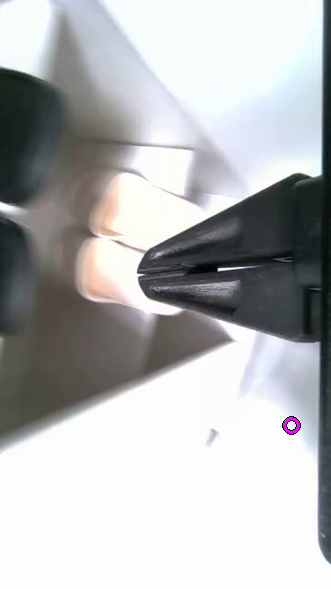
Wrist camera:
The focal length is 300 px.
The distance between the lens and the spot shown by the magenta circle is 65.3 centimetres.
